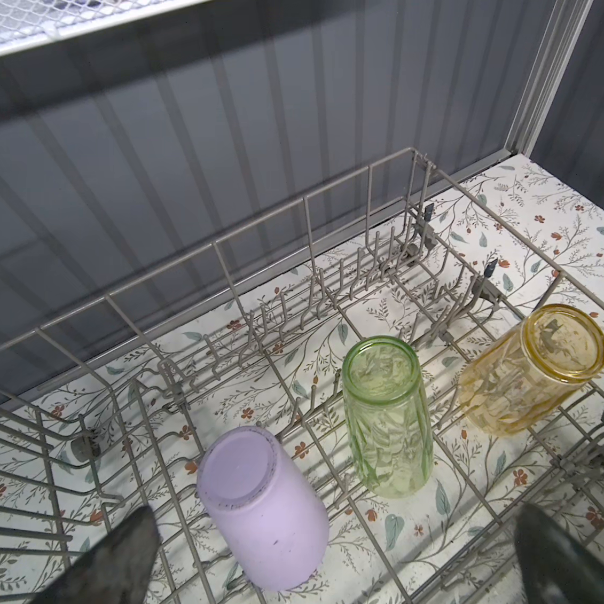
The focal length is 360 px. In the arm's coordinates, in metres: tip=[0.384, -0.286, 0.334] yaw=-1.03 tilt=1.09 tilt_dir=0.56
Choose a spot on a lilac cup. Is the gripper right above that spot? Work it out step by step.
Lilac cup: pixel (265, 508)
Spot straight below the gripper: (352, 575)
Error right in the picture ≈ -0.054 m
Error up in the picture ≈ 0.029 m
Picture right, in the arm's axes = (cos(yaw), sin(yaw)) = (cos(-1.03), sin(-1.03)) = (0.515, -0.857)
Picture up, in the arm's axes = (-sin(yaw), cos(yaw)) = (0.857, 0.515)
Move = error right × picture right + error up × picture up = -0.054 × (0.515, -0.857) + 0.029 × (0.857, 0.515) = (-0.003, 0.061) m
Target = tip + move = (0.384, -0.286) + (-0.003, 0.061) = (0.381, -0.225) m
Distance to move = √((-0.003)² + 0.061²) = 0.061 m
Lined up (within 0.02 m)? 0.061 ≥ 0.02, so no
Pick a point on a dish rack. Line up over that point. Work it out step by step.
Dish rack: pixel (105, 459)
Spot straight below the gripper: (352, 575)
Error right in the picture ≈ -0.286 m
Error up in the picture ≈ 0.108 m
Picture right, in the arm's axes = (cos(yaw), sin(yaw)) = (cos(-1.03), sin(-1.03)) = (0.515, -0.857)
Picture up, in the arm's axes = (-sin(yaw), cos(yaw)) = (0.857, 0.515)
Move = error right × picture right + error up × picture up = -0.286 × (0.515, -0.857) + 0.108 × (0.857, 0.515) = (-0.055, 0.301) m
Target = tip + move = (0.384, -0.286) + (-0.055, 0.301) = (0.329, 0.015) m
Distance to move = √((-0.055)² + 0.301²) = 0.306 m
Lined up before moving (within 0.02 m)? 0.306 ≥ 0.02, so no
